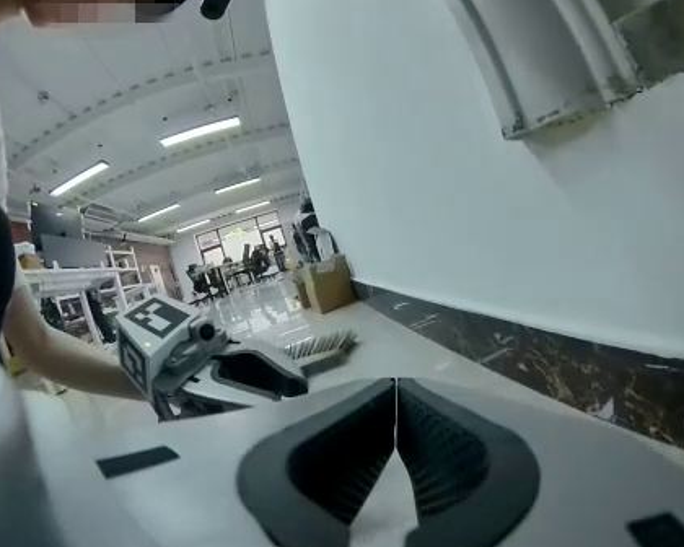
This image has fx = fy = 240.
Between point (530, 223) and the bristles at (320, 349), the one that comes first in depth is point (530, 223).
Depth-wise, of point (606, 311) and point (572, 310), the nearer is point (606, 311).
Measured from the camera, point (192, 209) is 512.2 cm away.
